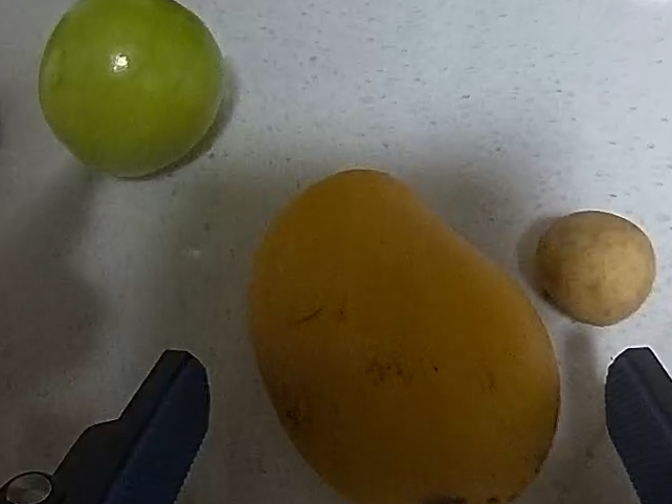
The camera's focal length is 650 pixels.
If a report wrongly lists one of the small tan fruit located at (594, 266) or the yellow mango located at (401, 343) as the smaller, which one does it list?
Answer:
The yellow mango.
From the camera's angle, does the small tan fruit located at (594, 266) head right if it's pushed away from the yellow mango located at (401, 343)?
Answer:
Yes.
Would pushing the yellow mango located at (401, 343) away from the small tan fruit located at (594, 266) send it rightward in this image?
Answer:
No.
